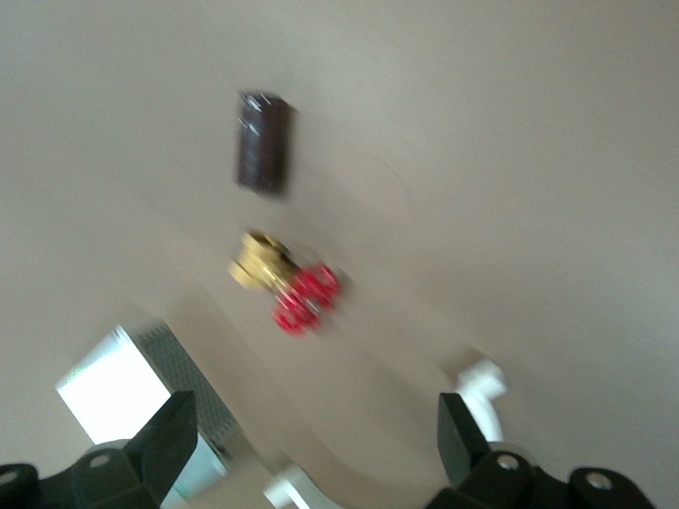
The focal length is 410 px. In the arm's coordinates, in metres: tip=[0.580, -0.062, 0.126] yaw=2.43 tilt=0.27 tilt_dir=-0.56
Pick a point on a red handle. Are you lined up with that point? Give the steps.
Red handle: pixel (299, 303)
Going straight down, the gripper lands at: (377, 322)
Offset right in the image ≈ -0.042 m
Offset up in the image ≈ 0.022 m
Image right, in the arm's axes = (cos(yaw), sin(yaw)) = (cos(2.43), sin(2.43)) = (-0.757, 0.653)
Image up, in the arm's axes = (-sin(yaw), cos(yaw)) = (-0.653, -0.757)
Move = offset right * image right + offset up * image up = -0.042 * (-0.757, 0.653) + 0.022 * (-0.653, -0.757) = (0.017, -0.044) m
Goal = tip + move = (0.580, -0.062) + (0.017, -0.044) = (0.597, -0.106) m
Length of the move = sqrt(0.017^2 + (-0.044)^2) = 0.047 m
Lined up (within 0.02 m)? 0.047 >= 0.02, so no
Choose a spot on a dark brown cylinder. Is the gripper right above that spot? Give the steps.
Dark brown cylinder: pixel (263, 142)
Going straight down, the gripper lands at: (377, 322)
Offset right in the image ≈ -0.072 m
Offset up in the image ≈ 0.126 m
Image right, in the arm's axes = (cos(yaw), sin(yaw)) = (cos(2.43), sin(2.43)) = (-0.757, 0.653)
Image up, in the arm's axes = (-sin(yaw), cos(yaw)) = (-0.653, -0.757)
Move = offset right * image right + offset up * image up = -0.072 * (-0.757, 0.653) + 0.126 * (-0.653, -0.757) = (-0.028, -0.142) m
Goal = tip + move = (0.580, -0.062) + (-0.028, -0.142) = (0.552, -0.204) m
Length of the move = sqrt((-0.028)^2 + (-0.142)^2) = 0.145 m
Lined up (within 0.02 m)? 0.145 >= 0.02, so no
